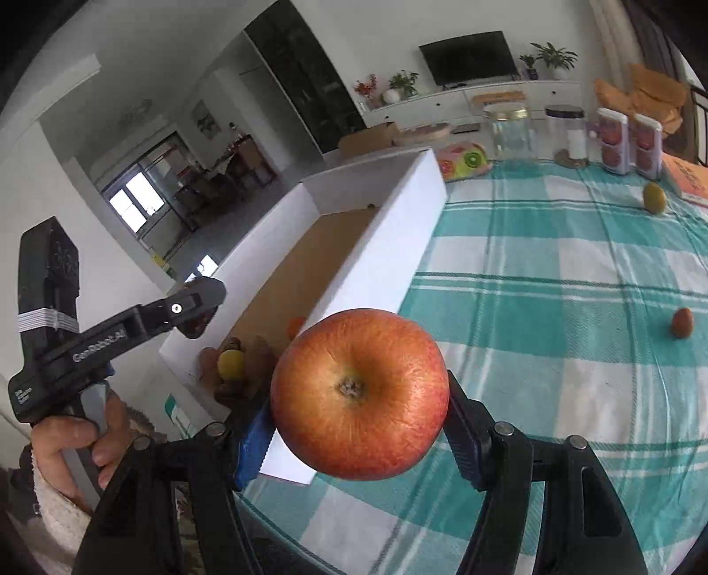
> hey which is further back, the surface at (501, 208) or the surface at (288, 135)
The surface at (288, 135)
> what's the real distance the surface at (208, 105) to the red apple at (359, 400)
510.9 cm
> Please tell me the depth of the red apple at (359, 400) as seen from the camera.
7.5 cm
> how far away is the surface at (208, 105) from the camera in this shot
308.0 cm
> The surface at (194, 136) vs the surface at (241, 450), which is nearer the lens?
The surface at (241, 450)
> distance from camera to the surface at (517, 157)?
40.6 cm
